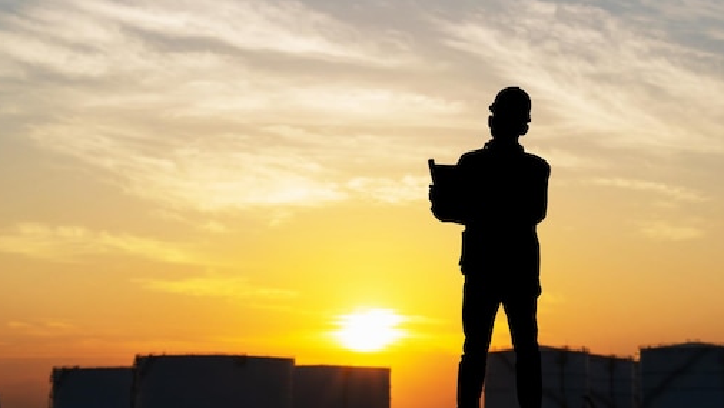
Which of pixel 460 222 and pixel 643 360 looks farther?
pixel 643 360

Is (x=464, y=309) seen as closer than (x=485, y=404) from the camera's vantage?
Yes

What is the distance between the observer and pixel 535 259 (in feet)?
27.6

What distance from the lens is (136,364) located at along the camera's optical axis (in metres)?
75.5

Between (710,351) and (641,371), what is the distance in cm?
414

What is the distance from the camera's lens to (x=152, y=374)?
73.4 metres

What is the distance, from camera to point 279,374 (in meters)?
72.2

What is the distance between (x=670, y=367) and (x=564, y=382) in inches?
323

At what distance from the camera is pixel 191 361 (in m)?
71.7

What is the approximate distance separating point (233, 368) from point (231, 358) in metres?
0.56

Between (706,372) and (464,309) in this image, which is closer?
(464,309)

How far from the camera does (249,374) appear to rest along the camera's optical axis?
71228mm

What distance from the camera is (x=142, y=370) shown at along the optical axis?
7457 centimetres

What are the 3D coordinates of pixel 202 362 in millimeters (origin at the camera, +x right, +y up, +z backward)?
(-8166, -8131, -70702)

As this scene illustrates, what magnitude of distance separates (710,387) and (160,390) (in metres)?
27.9

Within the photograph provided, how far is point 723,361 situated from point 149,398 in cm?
2939

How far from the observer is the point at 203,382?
231 feet

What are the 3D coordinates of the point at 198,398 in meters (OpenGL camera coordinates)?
(-8.33, -9.89, -70.21)

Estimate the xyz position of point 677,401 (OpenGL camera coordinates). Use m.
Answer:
(15.56, -9.74, -67.77)

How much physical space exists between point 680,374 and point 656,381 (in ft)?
4.33

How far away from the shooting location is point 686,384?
222ft
